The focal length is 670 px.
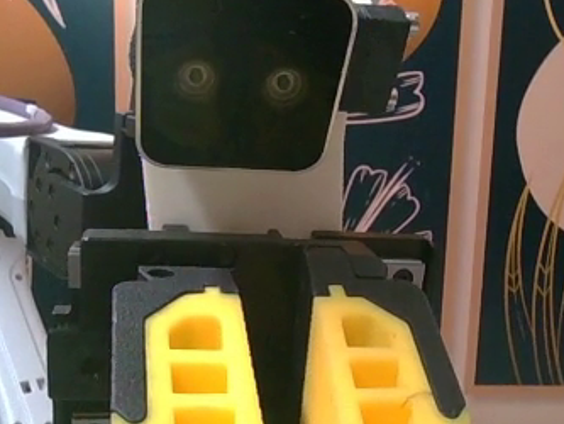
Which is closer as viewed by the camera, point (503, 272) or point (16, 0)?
point (16, 0)

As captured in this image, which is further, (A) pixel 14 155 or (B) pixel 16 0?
(B) pixel 16 0

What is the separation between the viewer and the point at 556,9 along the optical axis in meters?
0.71

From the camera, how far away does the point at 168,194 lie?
16.5cm

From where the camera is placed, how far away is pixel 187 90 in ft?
0.48

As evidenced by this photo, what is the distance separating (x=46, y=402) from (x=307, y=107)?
332mm

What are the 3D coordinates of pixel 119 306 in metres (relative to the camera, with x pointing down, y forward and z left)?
(0.019, 0.130, 0.032)

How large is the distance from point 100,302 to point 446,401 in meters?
0.08

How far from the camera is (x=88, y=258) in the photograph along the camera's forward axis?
0.15m

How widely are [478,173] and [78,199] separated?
538 millimetres

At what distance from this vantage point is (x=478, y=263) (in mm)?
725

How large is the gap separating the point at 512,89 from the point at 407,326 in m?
0.63

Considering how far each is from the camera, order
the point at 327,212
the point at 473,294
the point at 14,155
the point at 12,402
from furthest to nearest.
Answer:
the point at 473,294 → the point at 12,402 → the point at 14,155 → the point at 327,212

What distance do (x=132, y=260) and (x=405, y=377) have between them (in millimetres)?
68

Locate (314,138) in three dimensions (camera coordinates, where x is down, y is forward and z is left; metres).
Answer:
(-0.017, 0.157, -0.007)

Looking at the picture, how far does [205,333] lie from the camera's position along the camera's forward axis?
13.0 cm

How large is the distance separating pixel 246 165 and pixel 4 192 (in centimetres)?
23.9

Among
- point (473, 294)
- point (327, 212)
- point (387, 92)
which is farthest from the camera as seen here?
point (473, 294)

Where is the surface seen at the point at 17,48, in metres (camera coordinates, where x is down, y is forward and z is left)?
(-0.161, 0.684, 0.263)

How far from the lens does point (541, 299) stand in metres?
0.73

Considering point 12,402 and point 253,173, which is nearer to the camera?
point 253,173

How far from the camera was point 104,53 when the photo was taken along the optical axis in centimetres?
68.9

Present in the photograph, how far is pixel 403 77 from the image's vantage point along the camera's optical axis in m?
0.70
